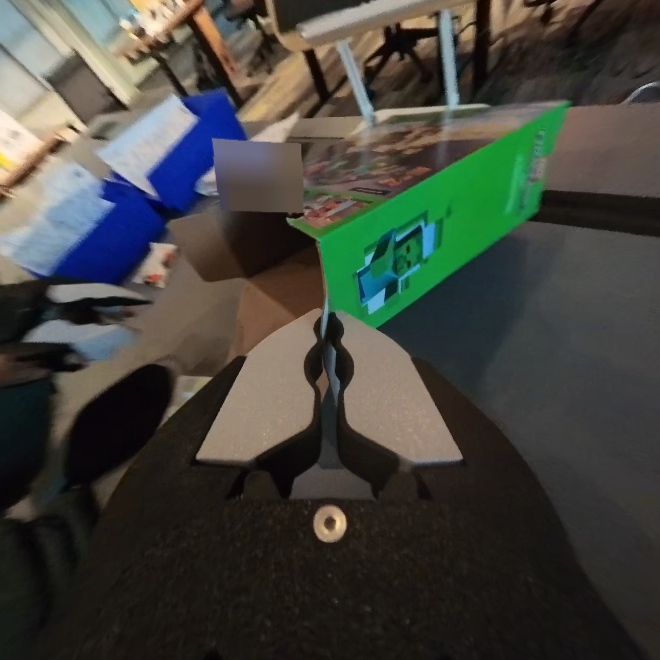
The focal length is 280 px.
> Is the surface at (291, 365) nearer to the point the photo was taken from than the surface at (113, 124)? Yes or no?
yes
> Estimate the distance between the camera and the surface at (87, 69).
2639 millimeters
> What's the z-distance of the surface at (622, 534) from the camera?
178 millimeters
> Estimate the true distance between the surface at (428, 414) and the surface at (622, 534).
219 millimeters
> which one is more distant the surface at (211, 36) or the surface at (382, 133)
the surface at (211, 36)
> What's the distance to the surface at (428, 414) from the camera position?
75 millimeters
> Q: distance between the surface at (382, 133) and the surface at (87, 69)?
4048 millimeters
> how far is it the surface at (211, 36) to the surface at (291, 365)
5142 millimeters
